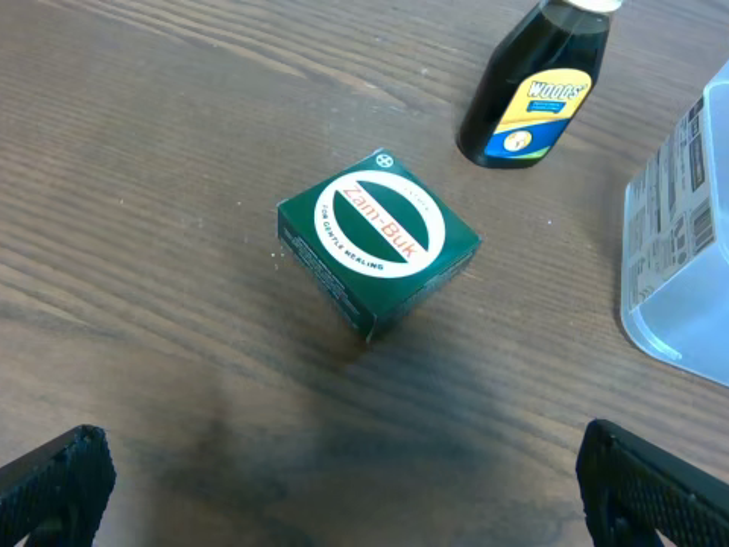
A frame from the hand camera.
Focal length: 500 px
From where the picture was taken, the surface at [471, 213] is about 0.257 m away.
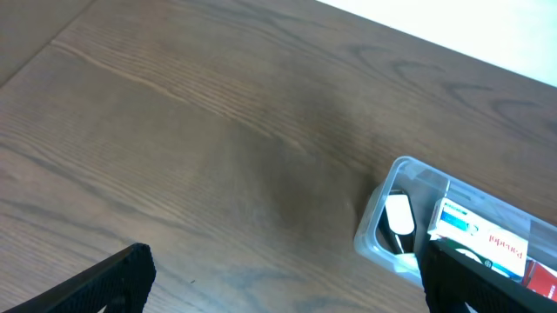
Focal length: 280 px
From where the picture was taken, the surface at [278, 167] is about 0.452 m away.
